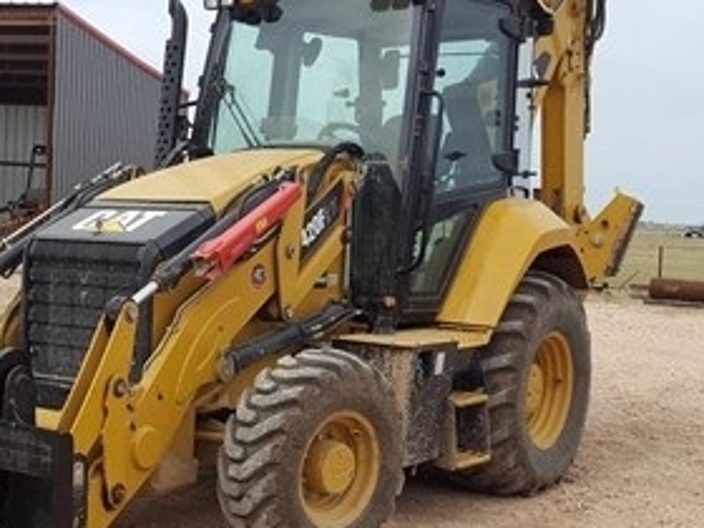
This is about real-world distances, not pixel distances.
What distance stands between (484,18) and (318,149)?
134 cm

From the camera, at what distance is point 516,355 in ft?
22.4

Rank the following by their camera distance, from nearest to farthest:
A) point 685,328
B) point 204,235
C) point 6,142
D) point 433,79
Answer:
point 204,235 < point 433,79 < point 685,328 < point 6,142

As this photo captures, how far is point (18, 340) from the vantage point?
5.66 meters

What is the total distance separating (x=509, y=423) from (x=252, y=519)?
7.24 ft

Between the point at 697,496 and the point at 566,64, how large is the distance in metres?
2.87

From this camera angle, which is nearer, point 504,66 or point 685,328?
point 504,66

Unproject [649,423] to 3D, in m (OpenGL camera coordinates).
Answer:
(2.31, -1.26, -9.92)

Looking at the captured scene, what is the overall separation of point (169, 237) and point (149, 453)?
946 mm

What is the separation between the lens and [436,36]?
6.37 m

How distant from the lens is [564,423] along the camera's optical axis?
25.0 ft

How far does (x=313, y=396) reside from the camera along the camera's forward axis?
517 cm

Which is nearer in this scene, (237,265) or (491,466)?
(237,265)

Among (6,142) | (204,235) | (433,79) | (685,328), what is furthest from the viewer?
(6,142)

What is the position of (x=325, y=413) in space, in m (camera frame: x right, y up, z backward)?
(-0.11, -0.64, -5.23)

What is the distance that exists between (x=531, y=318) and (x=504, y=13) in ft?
5.61

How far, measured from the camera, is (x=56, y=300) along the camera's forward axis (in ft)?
17.7

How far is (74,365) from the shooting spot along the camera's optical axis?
5.35 meters

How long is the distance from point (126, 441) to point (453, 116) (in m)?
2.91

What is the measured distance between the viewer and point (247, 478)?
495 cm

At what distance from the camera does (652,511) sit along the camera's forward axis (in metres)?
7.02

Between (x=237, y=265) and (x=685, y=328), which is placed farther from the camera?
(x=685, y=328)

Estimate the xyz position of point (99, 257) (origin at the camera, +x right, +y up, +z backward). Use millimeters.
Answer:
(-1108, 31, -5279)
